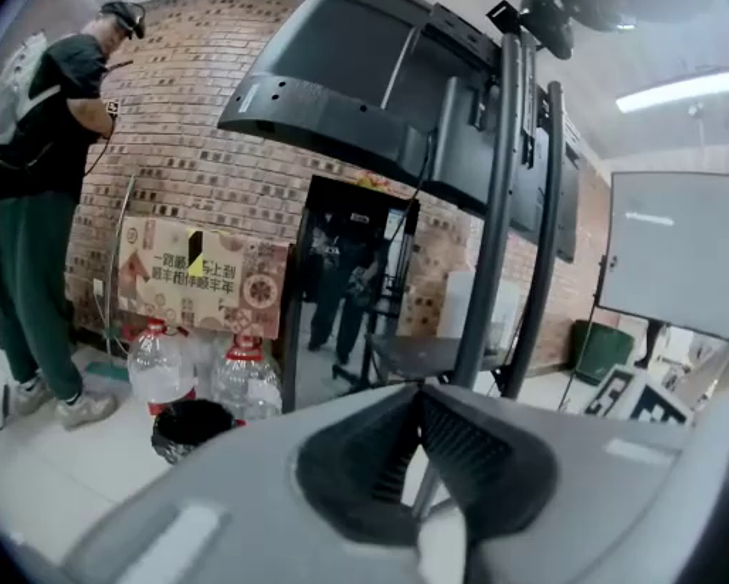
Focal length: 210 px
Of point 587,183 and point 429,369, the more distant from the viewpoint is point 587,183.
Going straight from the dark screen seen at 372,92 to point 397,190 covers 26.4 in.
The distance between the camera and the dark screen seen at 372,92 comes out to 12.7 in.
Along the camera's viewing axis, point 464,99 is 13.6 in out.
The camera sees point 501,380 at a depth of 18.5 in.
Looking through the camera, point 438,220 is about 43.2 in away.
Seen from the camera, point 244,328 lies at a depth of 25.1 in.
